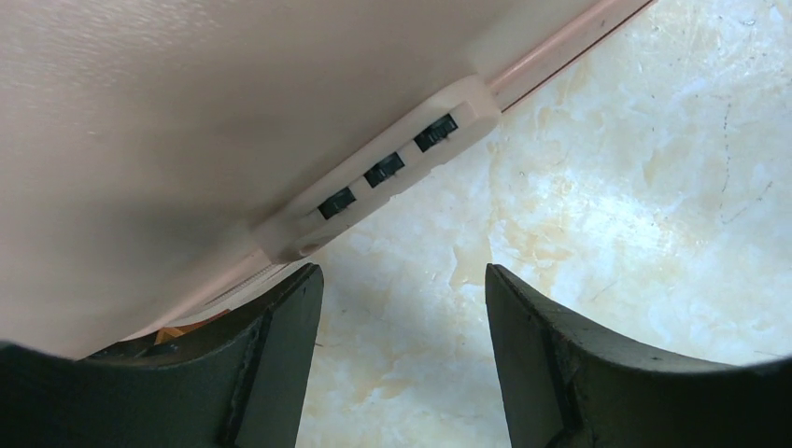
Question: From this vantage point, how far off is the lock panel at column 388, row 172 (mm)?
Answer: 103 mm

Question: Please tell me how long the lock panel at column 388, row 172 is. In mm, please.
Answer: 73 mm

